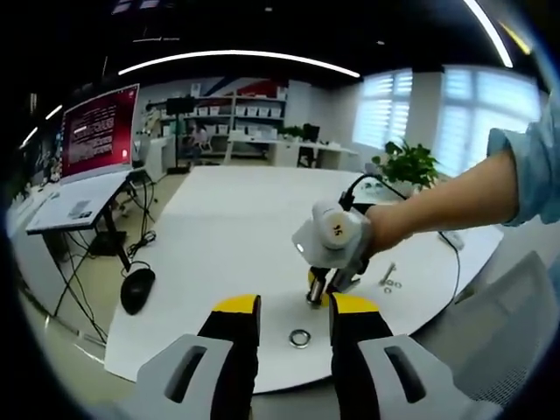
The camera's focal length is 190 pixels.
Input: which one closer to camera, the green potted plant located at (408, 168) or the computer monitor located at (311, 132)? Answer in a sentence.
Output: That's the green potted plant.
